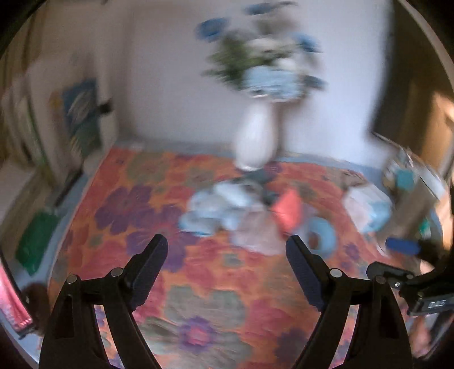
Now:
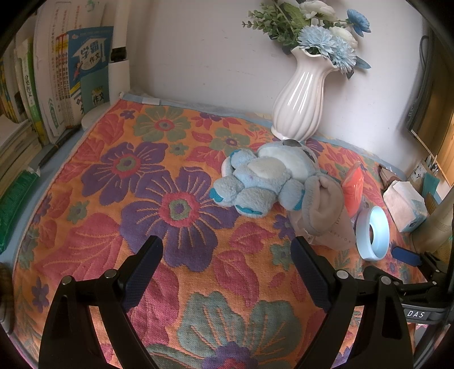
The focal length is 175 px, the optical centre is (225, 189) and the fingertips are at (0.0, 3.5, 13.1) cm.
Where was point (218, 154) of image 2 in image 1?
[189, 191]
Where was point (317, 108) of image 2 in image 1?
[272, 136]
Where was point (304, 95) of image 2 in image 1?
[258, 128]
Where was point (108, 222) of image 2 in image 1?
[118, 246]
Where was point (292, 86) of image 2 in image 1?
[246, 122]
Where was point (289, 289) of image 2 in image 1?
[237, 282]
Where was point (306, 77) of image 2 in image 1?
[257, 112]
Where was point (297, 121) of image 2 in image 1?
[255, 150]
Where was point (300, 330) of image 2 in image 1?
[246, 310]
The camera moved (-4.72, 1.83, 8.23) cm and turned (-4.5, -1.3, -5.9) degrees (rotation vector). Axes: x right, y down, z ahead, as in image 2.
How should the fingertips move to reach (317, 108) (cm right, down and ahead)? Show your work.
In image 1: (272, 136)
Lens distortion: too large to triangulate
Estimated depth ~ 23.7 cm
Right of the camera ~ 15.2 cm
Down from the camera ~ -13.4 cm
From the fingertips = (right, down, depth) - fingertips = (15.2, -13.4, 23.7) - (0.0, 3.5, 13.1) = (15.2, -16.9, 10.6) cm
Would closing now pinch that exact spot? no
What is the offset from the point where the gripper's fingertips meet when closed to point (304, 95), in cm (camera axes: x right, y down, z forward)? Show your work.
In image 1: (258, 128)
Lens distortion: too large to triangulate
Estimated depth ~ 22.9 cm
Right of the camera ~ 12.6 cm
Down from the camera ~ -15.0 cm
From the fingertips = (right, down, depth) - fingertips = (12.6, -15.0, 22.9) - (0.0, 3.5, 13.1) = (12.6, -18.5, 9.8) cm
Would closing now pinch that exact spot? no
